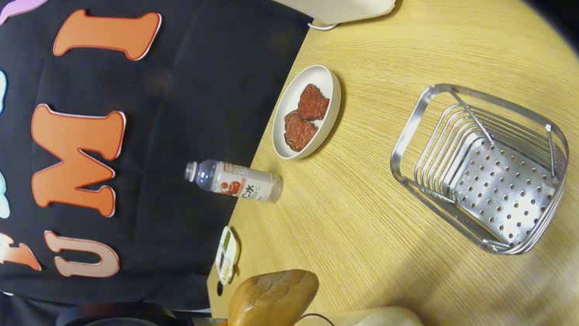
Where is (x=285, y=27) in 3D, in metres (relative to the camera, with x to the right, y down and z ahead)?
(0.007, -0.418, 0.586)

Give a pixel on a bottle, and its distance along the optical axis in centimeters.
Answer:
(237,180), 44.6 centimeters

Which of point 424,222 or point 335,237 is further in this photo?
point 335,237

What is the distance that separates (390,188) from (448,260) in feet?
0.383

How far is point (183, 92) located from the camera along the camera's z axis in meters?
0.576

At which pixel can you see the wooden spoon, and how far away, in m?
[266, 310], 0.078 m

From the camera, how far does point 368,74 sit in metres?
0.350

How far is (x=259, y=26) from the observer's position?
1.849ft

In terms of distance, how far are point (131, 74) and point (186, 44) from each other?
6.31 inches

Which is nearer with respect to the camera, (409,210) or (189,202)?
(409,210)

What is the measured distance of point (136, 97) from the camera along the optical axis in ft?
1.745

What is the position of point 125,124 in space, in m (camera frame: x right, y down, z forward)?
(-0.414, -0.133, 0.547)

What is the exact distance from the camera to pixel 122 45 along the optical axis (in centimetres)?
45.7

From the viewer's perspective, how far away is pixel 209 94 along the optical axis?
23.75 inches

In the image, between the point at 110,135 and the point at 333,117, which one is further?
the point at 110,135

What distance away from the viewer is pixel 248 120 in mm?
670

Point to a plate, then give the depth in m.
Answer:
(305, 112), 0.468 m

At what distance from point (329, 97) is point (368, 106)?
103mm

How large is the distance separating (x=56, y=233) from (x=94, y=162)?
0.367 metres

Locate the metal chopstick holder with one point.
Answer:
(483,167)

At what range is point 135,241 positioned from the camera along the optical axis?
27.01 inches
